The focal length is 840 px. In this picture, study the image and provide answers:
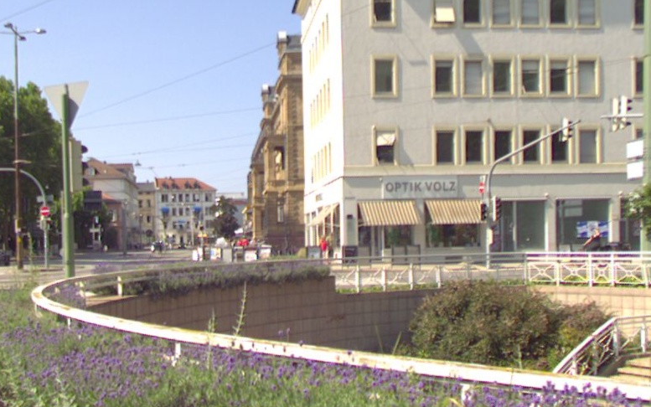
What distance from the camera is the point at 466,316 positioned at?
20.8 metres

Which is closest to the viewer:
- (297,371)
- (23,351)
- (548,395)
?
(23,351)

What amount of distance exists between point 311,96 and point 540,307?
38.7 meters

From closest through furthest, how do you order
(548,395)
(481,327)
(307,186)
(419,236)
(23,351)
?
(23,351)
(548,395)
(481,327)
(419,236)
(307,186)

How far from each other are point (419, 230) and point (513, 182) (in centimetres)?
579

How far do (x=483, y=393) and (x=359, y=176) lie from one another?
81.3ft

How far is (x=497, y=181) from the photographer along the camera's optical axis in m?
46.4

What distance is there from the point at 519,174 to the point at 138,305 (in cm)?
3529

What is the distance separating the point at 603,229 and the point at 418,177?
10.8 metres

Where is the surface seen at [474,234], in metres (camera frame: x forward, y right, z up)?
(46.70, 7.95, -1.65)

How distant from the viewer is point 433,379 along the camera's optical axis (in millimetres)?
20330

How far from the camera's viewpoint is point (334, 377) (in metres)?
21.1

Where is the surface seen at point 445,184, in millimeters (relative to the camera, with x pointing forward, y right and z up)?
(45679, 6248, 904)

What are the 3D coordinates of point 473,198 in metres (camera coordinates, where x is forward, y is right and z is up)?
(46.08, 7.79, 0.23)

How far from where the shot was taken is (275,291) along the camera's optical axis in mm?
19452

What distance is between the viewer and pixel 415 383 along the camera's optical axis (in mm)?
19800

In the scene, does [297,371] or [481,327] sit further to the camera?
[297,371]

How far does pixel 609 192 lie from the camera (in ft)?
157

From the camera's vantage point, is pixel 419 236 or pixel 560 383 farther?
pixel 419 236

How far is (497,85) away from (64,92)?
41509mm

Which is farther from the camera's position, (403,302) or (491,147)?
(491,147)

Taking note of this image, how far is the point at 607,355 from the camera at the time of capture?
20.2 m

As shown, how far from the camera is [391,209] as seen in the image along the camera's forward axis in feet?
147
